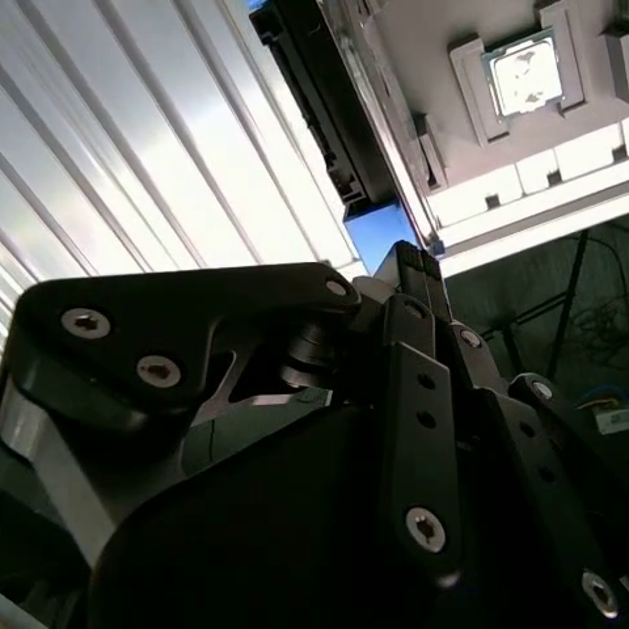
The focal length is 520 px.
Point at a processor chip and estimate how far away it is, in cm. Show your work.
Position in the image: (523, 72)
Edge pixels: (490, 84), (557, 66)
Span in pixels = √((557 - 490)² + (84 - 66)²) = 69 px
Actual span ≈ 3.5 cm
Depth = focal length · actual span / span in pixels = 520 · 3.5 / 69 = 26.4 cm
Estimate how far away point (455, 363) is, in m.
0.117
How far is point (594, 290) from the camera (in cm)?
131.9
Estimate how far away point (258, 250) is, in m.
0.358
